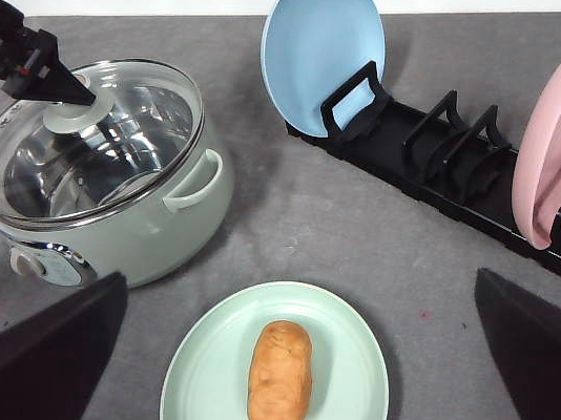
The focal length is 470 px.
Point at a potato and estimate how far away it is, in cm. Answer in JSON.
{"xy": [278, 371], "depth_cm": 39.2}
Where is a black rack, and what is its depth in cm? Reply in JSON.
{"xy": [451, 167], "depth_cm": 50.1}
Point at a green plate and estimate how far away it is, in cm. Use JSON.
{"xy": [209, 373], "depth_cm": 44.7}
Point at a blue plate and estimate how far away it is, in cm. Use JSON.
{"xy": [319, 47], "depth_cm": 60.4}
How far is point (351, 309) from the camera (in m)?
0.449
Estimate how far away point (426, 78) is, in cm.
69.1
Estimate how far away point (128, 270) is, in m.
0.479
